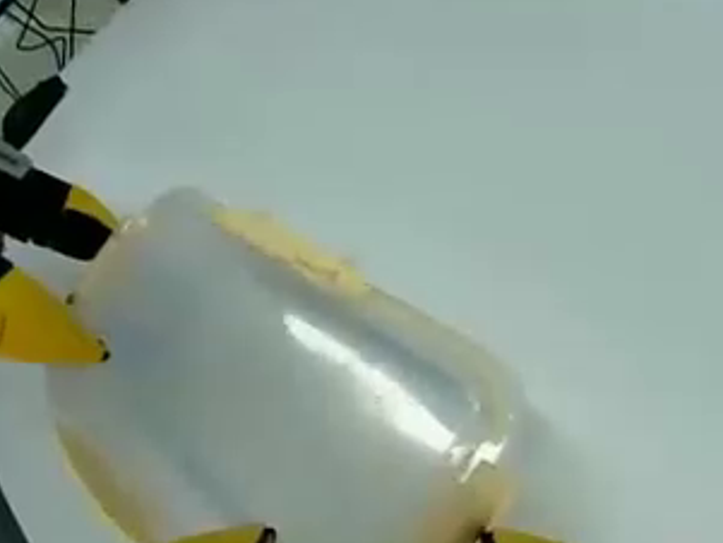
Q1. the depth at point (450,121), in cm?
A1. ~26.2 cm

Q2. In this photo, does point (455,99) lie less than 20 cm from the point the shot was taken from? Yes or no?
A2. No

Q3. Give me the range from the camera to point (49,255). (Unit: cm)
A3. ~35.0 cm

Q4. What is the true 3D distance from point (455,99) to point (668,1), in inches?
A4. ~6.6 in

